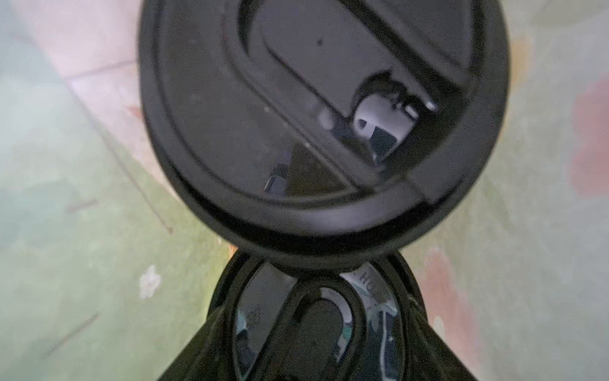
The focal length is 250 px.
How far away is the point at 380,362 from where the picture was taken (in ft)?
0.240

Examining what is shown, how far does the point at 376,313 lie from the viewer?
0.260ft

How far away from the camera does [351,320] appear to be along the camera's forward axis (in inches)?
3.14

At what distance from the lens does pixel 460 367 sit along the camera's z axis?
60 millimetres

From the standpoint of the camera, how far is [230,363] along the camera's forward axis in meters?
0.074

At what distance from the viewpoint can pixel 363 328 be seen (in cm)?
7.9

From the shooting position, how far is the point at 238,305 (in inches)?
3.31
